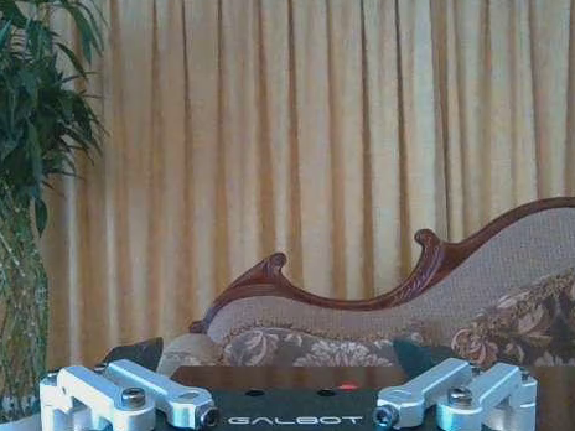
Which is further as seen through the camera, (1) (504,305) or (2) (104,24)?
(2) (104,24)

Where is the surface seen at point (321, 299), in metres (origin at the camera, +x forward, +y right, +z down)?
(1.861, 0.128, 0.319)

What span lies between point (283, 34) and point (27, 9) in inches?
46.10

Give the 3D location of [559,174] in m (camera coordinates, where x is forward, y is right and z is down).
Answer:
(2.392, 1.283, -0.194)

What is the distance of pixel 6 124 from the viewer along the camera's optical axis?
5.416 feet

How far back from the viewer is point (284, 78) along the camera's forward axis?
7.845 ft

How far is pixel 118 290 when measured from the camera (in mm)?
2370

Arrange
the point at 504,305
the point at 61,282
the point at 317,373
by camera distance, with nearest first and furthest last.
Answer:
the point at 317,373 < the point at 504,305 < the point at 61,282

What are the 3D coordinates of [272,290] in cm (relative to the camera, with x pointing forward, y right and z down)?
(182.9, -6.0, 28.3)

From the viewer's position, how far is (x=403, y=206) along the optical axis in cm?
235.2

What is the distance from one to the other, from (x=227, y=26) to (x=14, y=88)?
110.5cm

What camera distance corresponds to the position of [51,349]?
235.8cm

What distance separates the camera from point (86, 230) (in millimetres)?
2388

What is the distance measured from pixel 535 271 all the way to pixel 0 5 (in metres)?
2.188

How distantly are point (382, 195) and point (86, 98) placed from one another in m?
1.527

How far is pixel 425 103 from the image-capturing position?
2.343 m

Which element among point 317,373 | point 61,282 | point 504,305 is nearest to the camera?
point 317,373

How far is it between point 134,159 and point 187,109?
1.185 ft

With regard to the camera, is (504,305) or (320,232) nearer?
(504,305)

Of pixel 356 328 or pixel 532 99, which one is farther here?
pixel 532 99

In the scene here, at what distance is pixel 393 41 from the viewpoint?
236.8 centimetres

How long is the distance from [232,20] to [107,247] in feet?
4.191

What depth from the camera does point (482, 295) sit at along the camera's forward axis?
1763mm
